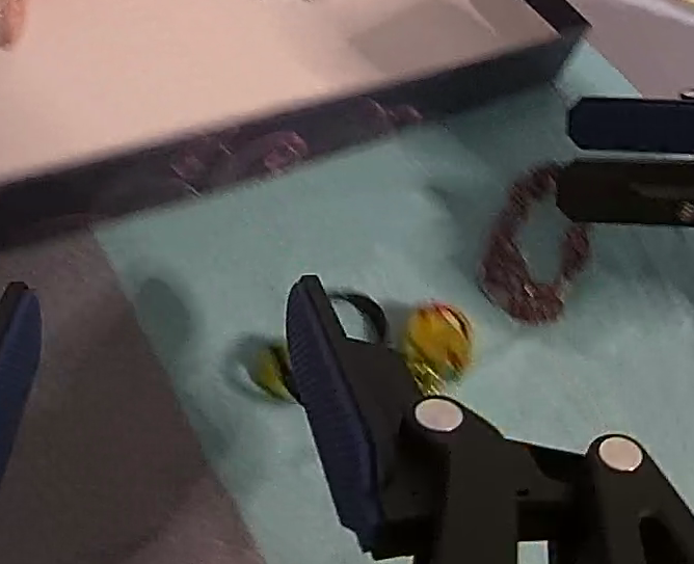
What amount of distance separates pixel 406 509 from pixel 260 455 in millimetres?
75

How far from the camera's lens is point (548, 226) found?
0.21 m

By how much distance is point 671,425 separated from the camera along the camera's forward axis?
190mm

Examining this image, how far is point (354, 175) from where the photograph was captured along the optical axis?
0.651 ft

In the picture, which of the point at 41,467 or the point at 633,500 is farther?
the point at 41,467

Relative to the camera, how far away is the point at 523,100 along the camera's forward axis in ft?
0.81

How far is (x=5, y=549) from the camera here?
11.5 centimetres

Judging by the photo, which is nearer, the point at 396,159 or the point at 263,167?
the point at 263,167

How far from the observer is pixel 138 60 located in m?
0.19

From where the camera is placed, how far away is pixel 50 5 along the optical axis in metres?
0.19

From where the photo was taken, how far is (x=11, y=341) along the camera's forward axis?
92mm

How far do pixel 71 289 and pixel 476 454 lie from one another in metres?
0.11

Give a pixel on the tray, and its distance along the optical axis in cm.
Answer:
[157,178], 15.3 cm

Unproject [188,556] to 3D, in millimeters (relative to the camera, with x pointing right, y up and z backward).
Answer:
(-30, -62, -130)

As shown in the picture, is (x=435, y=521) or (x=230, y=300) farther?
(x=230, y=300)

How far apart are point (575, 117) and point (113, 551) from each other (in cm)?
19.3

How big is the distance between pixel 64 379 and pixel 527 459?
0.10 metres

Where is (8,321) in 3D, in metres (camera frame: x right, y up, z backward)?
(-0.054, -0.008, -0.095)

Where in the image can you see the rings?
(437,336)
